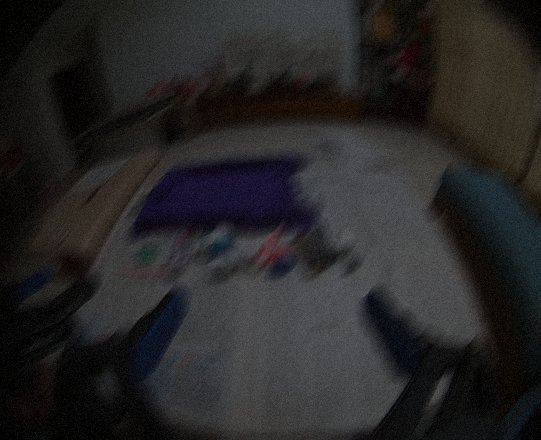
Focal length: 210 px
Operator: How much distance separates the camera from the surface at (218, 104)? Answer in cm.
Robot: That's 182.1 cm.
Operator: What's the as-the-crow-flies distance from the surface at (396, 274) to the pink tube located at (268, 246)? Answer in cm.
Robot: It's about 20.6 cm.
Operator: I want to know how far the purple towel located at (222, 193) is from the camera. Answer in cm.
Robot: It's 44.8 cm away.
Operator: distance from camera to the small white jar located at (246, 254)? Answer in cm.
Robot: The small white jar located at (246, 254) sits about 30.2 cm away.
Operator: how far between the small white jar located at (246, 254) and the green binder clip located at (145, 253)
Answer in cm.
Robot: They're about 19.8 cm apart.
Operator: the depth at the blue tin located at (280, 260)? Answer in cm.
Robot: Around 29.6 cm.
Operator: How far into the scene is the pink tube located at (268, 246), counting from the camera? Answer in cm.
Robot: The pink tube located at (268, 246) sits about 32.1 cm away.
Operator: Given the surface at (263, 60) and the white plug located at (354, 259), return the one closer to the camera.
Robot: The white plug located at (354, 259), I think.
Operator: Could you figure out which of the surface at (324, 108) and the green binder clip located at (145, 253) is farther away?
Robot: The more distant is the surface at (324, 108).
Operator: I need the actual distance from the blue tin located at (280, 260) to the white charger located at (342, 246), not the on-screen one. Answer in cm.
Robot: They're about 9.5 cm apart.
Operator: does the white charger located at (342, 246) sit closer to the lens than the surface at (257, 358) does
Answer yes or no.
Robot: no
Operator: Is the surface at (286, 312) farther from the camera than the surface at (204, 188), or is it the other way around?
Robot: The surface at (204, 188) is further.
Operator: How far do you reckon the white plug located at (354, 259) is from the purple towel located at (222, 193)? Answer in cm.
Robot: It comes to 30.8 cm.
